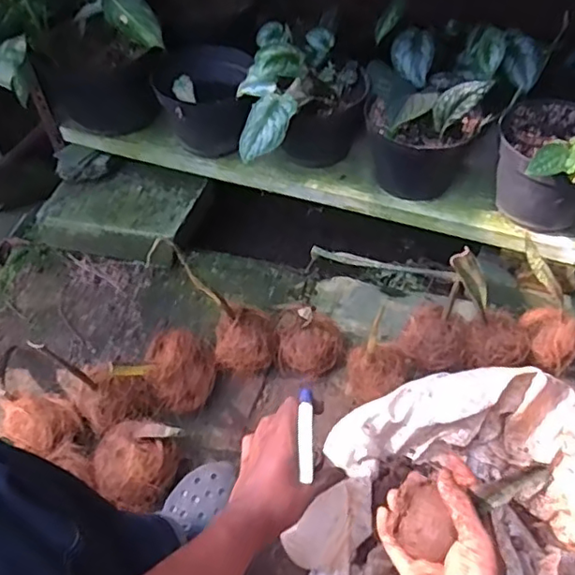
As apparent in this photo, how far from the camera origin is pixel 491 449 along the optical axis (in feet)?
2.71

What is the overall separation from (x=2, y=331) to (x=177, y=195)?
38.6 centimetres

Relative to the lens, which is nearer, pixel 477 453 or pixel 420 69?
pixel 477 453

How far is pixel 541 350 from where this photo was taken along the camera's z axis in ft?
2.91

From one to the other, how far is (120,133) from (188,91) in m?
0.23

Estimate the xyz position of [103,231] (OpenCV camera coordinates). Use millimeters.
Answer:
(-323, -98, 1045)

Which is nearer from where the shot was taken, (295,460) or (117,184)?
(295,460)

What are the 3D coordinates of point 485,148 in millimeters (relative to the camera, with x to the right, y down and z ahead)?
(318, -223, 949)

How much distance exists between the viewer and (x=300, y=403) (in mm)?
626

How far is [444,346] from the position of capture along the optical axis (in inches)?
35.39

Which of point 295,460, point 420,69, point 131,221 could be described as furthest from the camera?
point 131,221

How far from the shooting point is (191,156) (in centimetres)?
105.8

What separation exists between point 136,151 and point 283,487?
0.74 m

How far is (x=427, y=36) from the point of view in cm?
92.2

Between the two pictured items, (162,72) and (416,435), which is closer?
(416,435)

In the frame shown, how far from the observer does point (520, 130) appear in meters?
0.90

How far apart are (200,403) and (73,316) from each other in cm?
30.7

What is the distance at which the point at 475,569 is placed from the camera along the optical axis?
451mm

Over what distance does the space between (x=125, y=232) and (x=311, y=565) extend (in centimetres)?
62.5

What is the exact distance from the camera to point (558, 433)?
807mm

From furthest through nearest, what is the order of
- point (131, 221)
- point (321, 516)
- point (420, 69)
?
point (131, 221) > point (420, 69) > point (321, 516)

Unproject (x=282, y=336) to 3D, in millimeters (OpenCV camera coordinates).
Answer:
(-8, 75, 911)

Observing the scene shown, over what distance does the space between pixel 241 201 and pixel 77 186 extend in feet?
1.02
